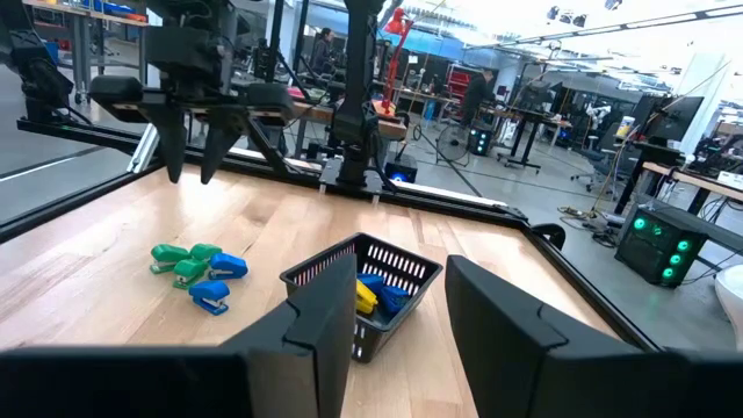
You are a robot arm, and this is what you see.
- How far must the fingertips go to be at the black slatted basket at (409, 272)?
A: 0.094 m B: 0.177 m C: 0.336 m
- C
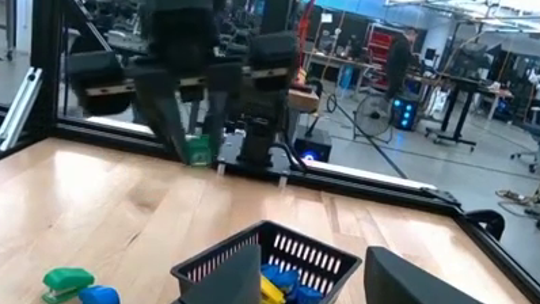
- How far must the fingertips go to be at the black slatted basket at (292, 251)?
A: 0.741 m B: 0.162 m C: 0.347 m D: 0.076 m
- C
